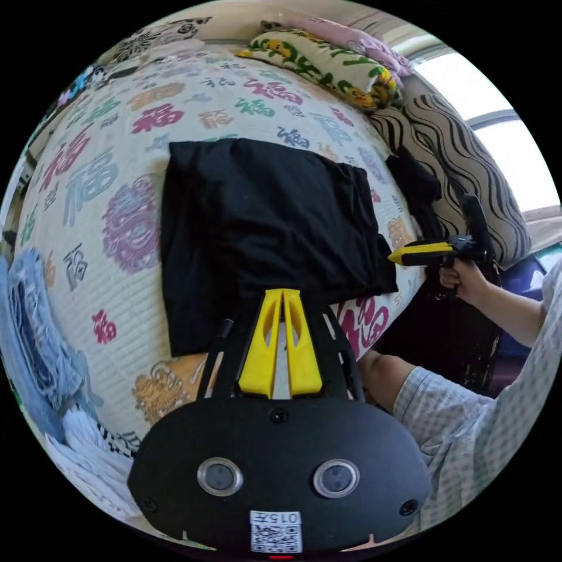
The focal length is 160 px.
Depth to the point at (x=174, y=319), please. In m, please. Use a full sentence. The range from the camera to the point at (x=174, y=319) is 0.205 m.
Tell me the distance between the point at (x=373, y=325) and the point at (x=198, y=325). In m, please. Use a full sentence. The distance separating the point at (x=373, y=325) and the point at (x=198, y=325) is roughly 0.408 m.
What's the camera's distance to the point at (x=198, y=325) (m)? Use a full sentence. In camera coordinates, the point at (x=198, y=325) has a depth of 0.218 m.
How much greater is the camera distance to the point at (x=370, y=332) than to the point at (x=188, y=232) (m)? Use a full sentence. Measured from the camera, the point at (x=370, y=332) sits behind the point at (x=188, y=232) by 0.169 m.
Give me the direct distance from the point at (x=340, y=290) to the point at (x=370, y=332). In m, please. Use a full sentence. Taking depth into account, the point at (x=340, y=290) and the point at (x=370, y=332) are 0.169 m apart.
